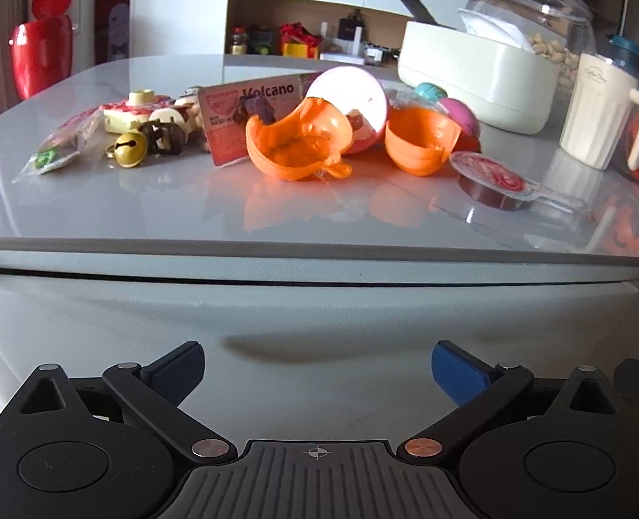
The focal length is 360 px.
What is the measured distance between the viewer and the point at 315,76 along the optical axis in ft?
0.74

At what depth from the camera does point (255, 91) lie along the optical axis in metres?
0.20

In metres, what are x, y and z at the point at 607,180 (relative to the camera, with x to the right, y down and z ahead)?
(0.337, -0.091, 0.317)

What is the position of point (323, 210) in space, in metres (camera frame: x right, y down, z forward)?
(0.002, -0.022, 0.164)

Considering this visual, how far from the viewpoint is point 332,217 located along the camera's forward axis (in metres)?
0.16

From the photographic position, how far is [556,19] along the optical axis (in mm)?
403

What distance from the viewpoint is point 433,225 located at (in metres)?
0.17

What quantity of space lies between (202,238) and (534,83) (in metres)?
0.39

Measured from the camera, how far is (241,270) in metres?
0.14

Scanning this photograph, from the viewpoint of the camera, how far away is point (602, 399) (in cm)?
6.9

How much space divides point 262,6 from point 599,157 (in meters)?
1.55

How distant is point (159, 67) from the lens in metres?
0.43

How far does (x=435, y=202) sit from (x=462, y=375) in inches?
4.15

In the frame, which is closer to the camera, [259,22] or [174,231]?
[174,231]

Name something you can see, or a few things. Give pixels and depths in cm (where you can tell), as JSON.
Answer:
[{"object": "gold bell", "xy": [127, 150], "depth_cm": 17.3}, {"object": "grey tabletop", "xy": [171, 208], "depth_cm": 15.0}, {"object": "Volcano box", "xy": [243, 116]}, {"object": "white box", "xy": [475, 77], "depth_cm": 35.0}, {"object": "pink-and-white ball", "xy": [359, 106], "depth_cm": 20.1}, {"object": "cream mug", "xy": [600, 111], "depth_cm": 29.7}]

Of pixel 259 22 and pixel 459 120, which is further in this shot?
pixel 259 22

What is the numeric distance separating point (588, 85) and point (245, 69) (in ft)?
1.44

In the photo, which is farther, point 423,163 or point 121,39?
point 121,39
